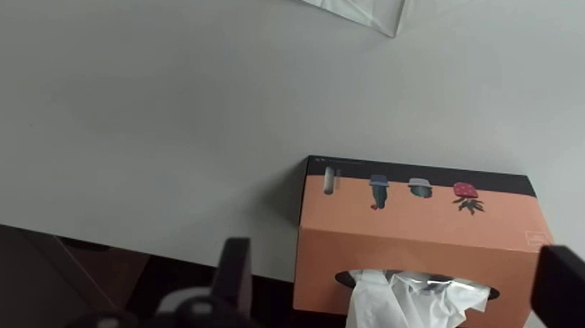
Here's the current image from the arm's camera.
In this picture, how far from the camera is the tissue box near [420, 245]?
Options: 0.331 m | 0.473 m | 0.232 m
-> 0.473 m
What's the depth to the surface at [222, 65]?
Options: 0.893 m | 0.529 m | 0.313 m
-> 0.529 m
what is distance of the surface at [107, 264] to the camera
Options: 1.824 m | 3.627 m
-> 1.824 m
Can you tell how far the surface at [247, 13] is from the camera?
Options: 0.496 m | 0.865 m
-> 0.496 m
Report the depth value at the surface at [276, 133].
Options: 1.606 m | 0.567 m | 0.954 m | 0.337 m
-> 0.567 m
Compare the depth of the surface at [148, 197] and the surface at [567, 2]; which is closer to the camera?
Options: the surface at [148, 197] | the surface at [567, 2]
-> the surface at [567, 2]
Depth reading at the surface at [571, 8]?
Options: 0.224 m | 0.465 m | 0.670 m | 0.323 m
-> 0.465 m
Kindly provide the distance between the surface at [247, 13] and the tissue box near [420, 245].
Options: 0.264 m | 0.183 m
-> 0.264 m
